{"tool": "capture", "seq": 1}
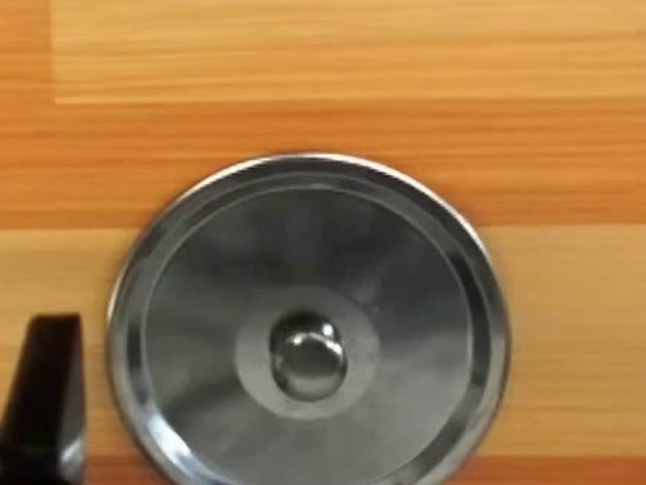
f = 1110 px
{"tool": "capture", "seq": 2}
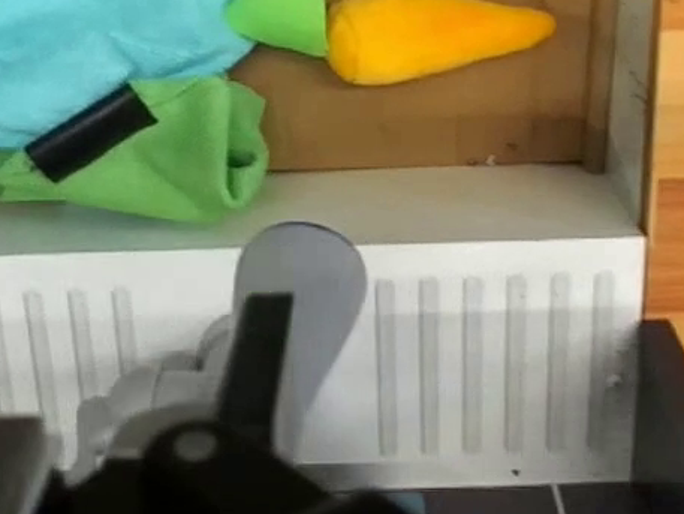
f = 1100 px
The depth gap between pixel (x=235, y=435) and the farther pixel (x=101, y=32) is 0.349 metres.
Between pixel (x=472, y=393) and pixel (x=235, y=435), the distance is 0.368 metres.
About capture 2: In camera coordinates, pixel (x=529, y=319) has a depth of 0.462 metres.
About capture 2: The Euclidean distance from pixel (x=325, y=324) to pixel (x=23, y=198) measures 0.148 metres.
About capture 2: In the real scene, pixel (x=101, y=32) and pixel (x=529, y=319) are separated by 0.218 metres, point to point.
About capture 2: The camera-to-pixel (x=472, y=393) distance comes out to 0.477 metres.
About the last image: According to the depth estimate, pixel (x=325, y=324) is 0.452 metres from the camera.
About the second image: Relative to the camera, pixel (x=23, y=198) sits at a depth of 0.490 metres.
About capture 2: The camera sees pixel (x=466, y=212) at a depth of 0.482 metres.
